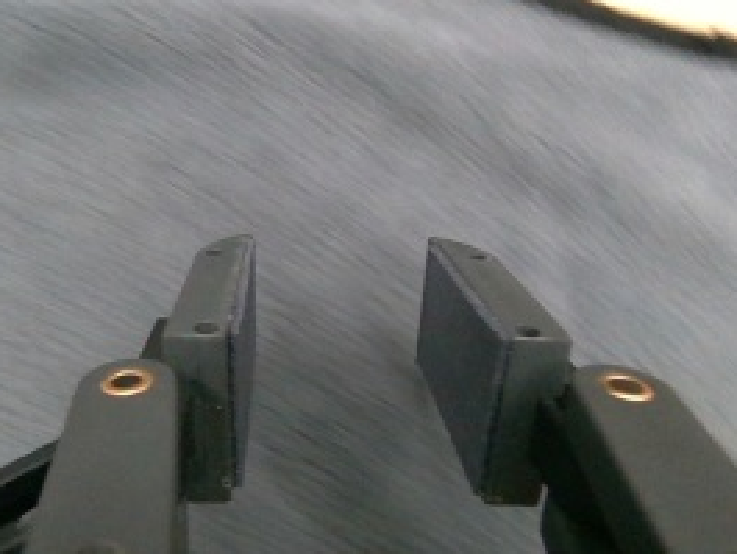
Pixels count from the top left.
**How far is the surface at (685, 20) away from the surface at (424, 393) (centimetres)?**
I get 13.4 centimetres.

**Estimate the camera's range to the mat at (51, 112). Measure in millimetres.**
That's 134 millimetres.

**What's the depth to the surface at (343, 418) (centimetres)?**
I'd estimate 11.4 centimetres.

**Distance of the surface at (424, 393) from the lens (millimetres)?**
It's 112 millimetres away.

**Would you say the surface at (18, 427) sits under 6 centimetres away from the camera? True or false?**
False

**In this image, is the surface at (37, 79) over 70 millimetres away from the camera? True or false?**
True

